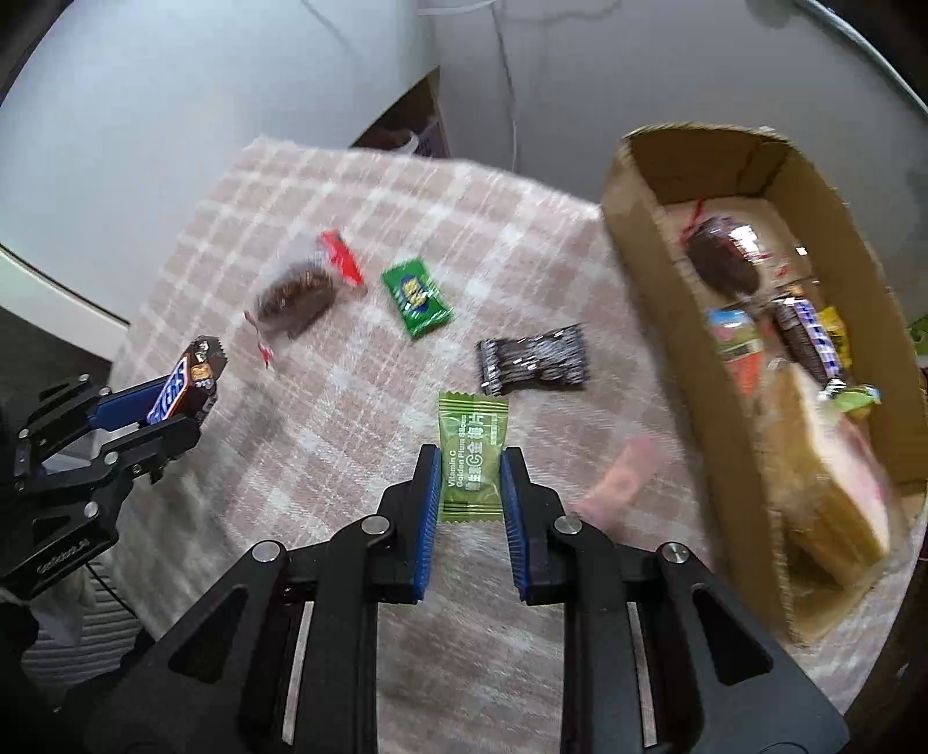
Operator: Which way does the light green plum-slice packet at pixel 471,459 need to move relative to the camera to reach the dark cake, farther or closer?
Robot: Farther
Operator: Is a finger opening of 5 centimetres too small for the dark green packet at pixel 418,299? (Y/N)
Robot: N
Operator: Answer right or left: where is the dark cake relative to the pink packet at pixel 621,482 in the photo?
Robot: Left
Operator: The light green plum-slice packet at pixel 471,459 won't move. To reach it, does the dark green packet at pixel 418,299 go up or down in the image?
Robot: Down
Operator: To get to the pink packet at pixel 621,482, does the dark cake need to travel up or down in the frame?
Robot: Down
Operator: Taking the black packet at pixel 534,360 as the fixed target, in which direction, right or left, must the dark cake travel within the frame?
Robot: Right
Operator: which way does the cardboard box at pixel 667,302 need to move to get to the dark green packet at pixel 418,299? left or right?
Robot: Left
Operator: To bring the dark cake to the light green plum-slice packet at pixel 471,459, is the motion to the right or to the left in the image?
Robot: Right
